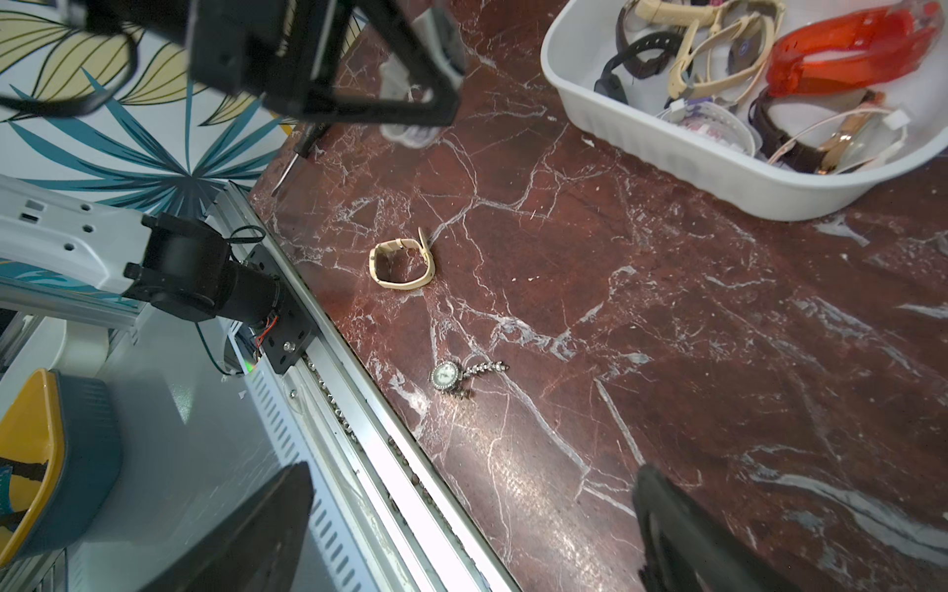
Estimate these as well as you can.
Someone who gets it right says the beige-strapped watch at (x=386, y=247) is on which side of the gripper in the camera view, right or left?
Left.
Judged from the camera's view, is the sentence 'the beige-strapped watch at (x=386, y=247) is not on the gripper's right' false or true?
True.
